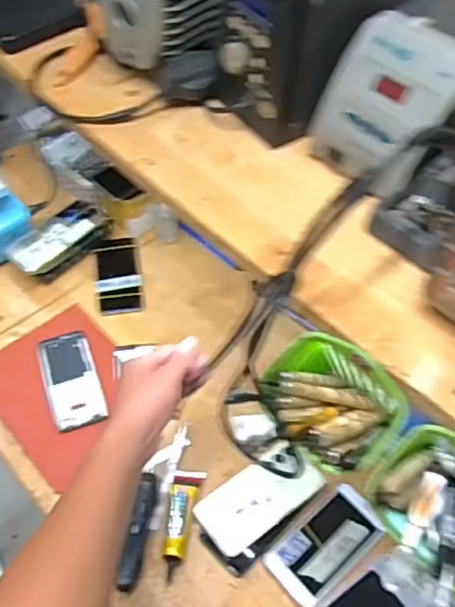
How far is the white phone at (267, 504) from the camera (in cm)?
76.5
